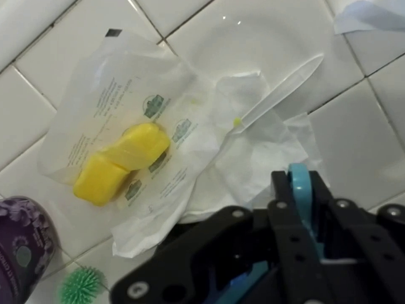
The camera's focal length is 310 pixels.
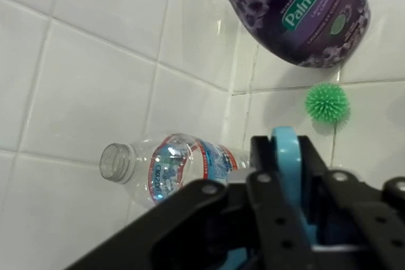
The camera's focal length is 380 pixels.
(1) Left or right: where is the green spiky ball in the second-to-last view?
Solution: left
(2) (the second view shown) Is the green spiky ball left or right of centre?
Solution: right
